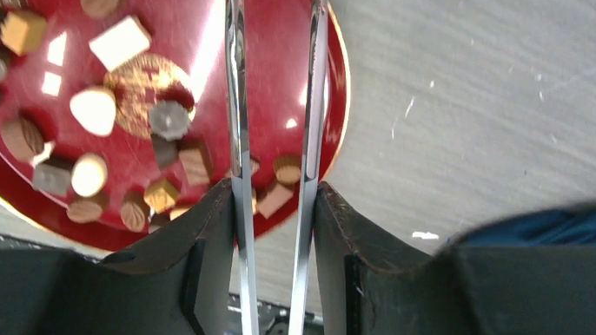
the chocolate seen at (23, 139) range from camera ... 11.0 inches
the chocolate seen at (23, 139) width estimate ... 1.0 inches
